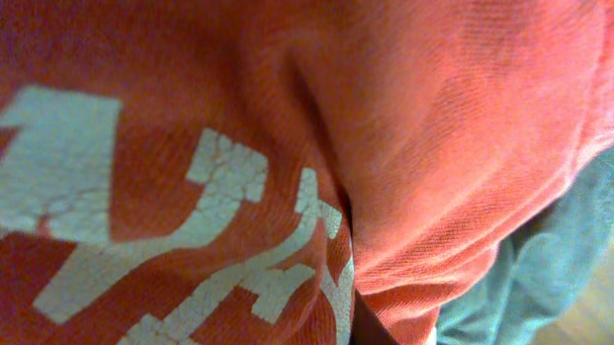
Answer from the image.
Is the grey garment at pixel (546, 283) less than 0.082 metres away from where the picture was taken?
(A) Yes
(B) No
(B) No
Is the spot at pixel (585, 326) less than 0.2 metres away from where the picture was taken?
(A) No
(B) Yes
(A) No
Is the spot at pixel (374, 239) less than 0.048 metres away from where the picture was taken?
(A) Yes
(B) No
(B) No
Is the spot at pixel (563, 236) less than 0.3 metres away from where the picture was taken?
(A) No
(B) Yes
(B) Yes
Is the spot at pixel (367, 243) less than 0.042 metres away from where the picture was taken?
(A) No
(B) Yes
(A) No
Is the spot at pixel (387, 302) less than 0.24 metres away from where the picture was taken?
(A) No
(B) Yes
(B) Yes
